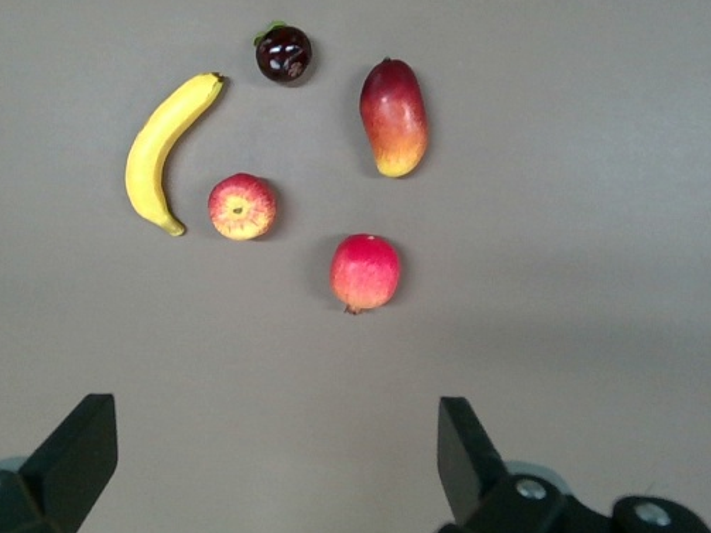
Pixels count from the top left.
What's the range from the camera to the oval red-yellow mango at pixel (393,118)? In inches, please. 22.1 inches
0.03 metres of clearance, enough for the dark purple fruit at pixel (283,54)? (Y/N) N
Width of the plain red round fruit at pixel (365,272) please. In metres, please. 0.074 metres
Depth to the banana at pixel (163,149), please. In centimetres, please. 61.5 centimetres
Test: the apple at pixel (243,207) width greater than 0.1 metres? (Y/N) N
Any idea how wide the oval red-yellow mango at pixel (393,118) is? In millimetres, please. 65 millimetres
